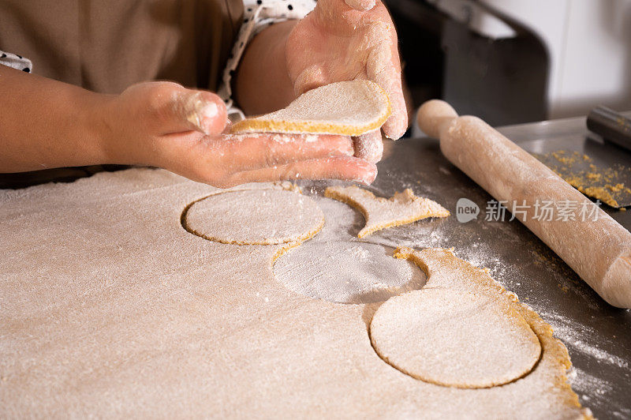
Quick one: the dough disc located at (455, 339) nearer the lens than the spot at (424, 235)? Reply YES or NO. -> YES
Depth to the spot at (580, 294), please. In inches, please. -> Looking through the camera, the spot at (580, 294) is about 21.5 inches away.
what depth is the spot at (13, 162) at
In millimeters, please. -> In camera coordinates, the spot at (13, 162) has a depth of 577 millimeters.
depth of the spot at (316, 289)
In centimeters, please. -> The spot at (316, 289) appears at a camera distance of 54.5 centimeters.
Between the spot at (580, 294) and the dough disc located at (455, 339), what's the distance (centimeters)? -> The distance of the spot at (580, 294) from the dough disc located at (455, 339) is about 10.6 centimeters.
